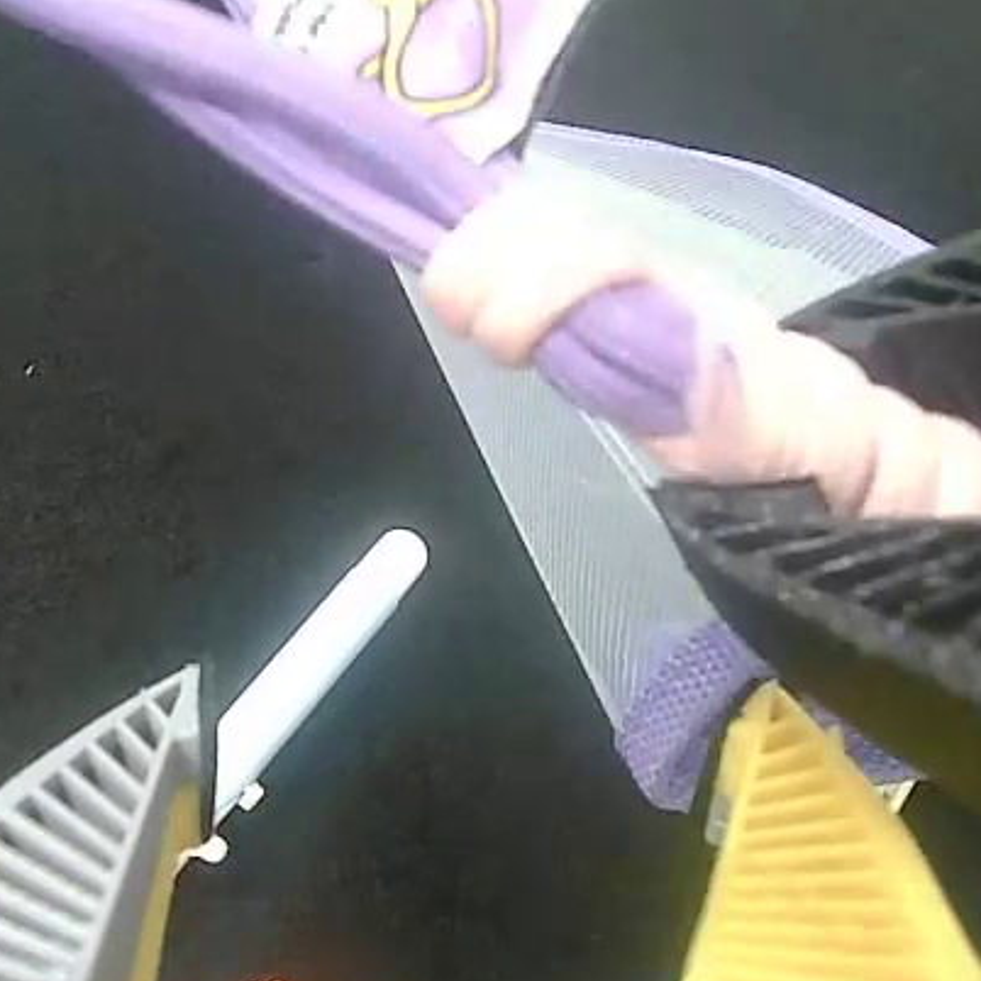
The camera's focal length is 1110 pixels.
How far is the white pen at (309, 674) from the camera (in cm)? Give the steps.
True span ≈ 1.4 cm
Edge pixels: (278, 651), (331, 690)
Apparent span = sqrt((331 - 278)^2 + (690 - 651)^2) = 66 px
Depth = focal length * true span / apparent span = 1110 * 1.4 / 66 = 23.5 cm
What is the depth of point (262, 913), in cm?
20.1
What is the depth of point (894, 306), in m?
0.11
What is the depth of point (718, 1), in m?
0.42
